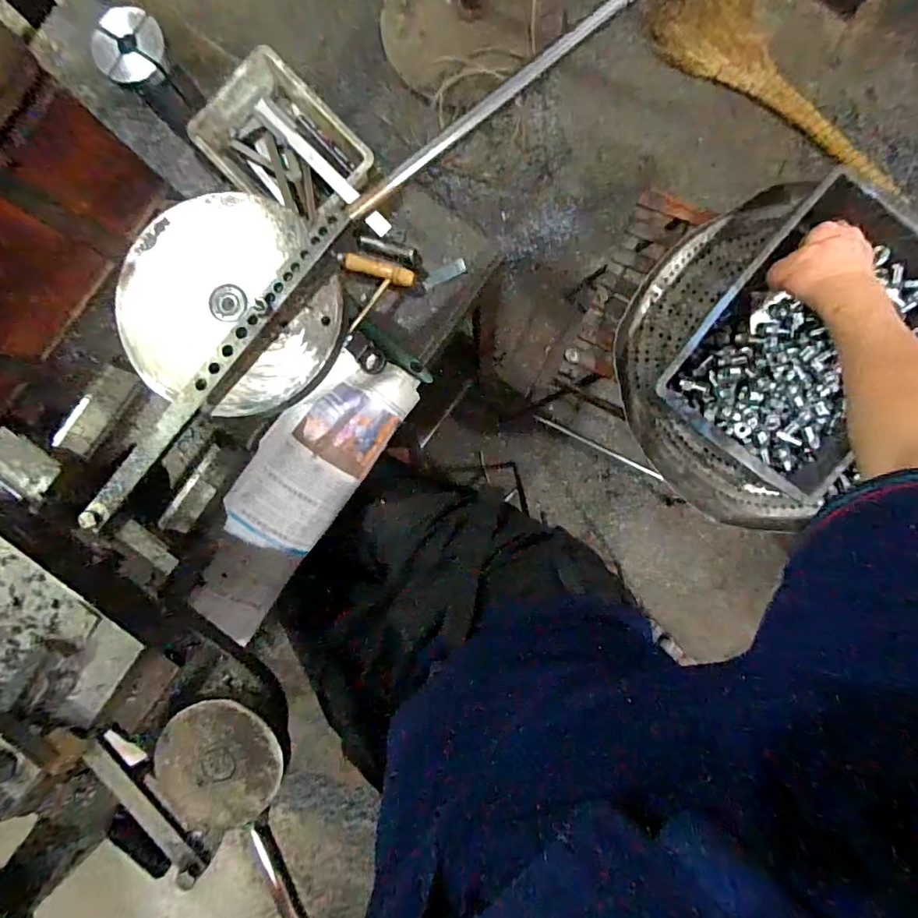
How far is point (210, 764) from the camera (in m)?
0.390
